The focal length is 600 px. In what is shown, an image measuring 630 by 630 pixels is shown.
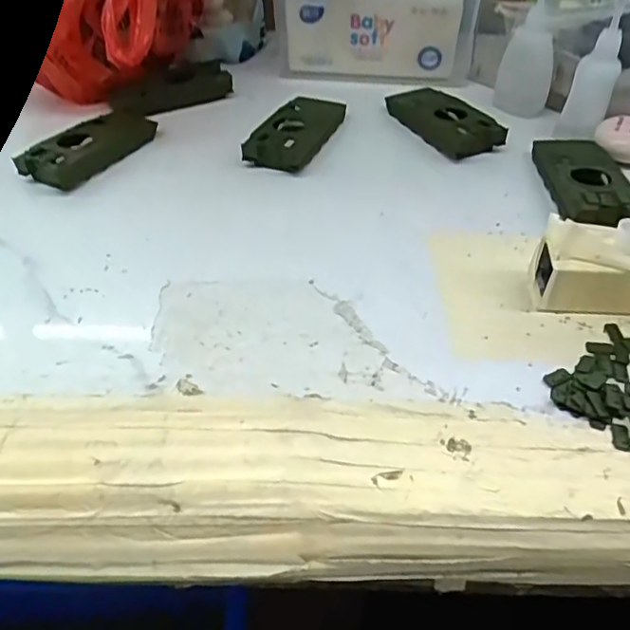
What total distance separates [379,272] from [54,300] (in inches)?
7.54

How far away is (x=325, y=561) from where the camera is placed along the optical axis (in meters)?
0.254

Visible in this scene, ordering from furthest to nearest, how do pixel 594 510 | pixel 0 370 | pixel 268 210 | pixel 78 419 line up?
1. pixel 268 210
2. pixel 0 370
3. pixel 78 419
4. pixel 594 510

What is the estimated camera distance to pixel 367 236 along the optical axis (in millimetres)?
383

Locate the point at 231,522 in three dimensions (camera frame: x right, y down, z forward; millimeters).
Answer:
(-35, 87, 252)

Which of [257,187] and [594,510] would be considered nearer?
[594,510]

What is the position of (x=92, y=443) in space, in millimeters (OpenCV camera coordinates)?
(-100, 58, 272)

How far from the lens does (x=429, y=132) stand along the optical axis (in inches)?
18.46

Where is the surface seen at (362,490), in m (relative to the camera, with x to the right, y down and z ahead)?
(0.021, 0.075, 0.259)

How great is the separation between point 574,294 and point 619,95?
22.7cm

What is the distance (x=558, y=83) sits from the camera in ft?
1.601

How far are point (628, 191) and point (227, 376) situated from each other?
281mm

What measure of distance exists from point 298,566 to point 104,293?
0.643 feet

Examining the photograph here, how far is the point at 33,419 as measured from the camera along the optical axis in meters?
0.285

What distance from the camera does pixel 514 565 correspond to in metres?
0.260

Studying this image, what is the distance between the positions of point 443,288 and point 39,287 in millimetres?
238

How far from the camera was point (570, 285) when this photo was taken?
32.3 centimetres

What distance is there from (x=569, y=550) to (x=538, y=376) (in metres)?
0.086

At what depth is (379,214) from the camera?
1.316 feet

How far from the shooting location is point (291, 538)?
0.826ft

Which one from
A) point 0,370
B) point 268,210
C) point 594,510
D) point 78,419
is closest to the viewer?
point 594,510

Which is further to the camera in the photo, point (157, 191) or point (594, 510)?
point (157, 191)

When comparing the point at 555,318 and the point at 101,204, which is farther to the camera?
the point at 101,204
